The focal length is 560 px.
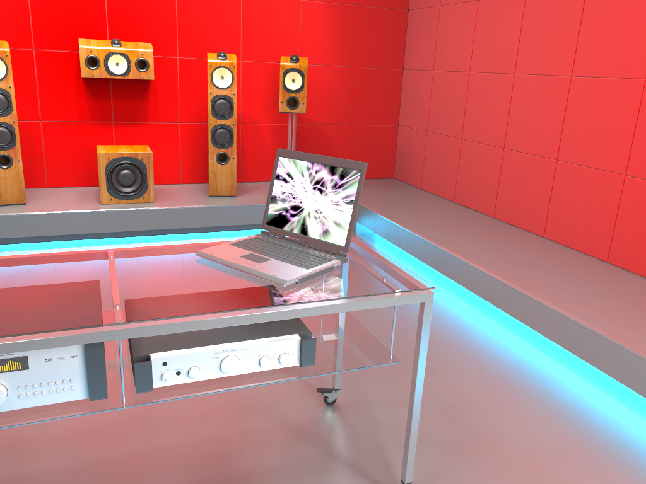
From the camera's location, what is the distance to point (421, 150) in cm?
489

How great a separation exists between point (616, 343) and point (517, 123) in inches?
77.7

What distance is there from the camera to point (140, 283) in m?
1.38

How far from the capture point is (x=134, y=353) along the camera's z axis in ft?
4.23

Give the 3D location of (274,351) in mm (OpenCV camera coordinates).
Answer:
(-120, 273, 1385)

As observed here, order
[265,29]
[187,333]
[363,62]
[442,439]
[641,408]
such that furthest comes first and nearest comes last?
[363,62] > [265,29] > [641,408] > [442,439] > [187,333]

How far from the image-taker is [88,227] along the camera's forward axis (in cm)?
370

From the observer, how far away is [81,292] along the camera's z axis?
1315 millimetres

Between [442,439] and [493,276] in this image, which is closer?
[442,439]

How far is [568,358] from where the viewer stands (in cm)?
258

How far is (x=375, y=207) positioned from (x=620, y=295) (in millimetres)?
1906

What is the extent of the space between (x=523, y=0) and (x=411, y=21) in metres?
1.42

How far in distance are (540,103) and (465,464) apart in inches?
99.7

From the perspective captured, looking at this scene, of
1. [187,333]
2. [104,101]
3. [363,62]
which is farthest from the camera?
[363,62]

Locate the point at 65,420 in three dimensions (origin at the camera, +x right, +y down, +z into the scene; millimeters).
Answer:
(-901, 624, 1960)

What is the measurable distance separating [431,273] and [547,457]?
1784 mm

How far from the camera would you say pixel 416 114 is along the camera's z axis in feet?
16.1

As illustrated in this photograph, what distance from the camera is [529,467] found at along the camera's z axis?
1.84 meters

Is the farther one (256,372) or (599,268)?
(599,268)

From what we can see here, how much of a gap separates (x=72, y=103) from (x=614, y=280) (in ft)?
12.5

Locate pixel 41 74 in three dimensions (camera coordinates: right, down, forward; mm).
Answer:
(-2024, -1211, 4029)

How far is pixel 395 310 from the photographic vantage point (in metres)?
1.47

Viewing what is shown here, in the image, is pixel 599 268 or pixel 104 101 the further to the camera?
pixel 104 101
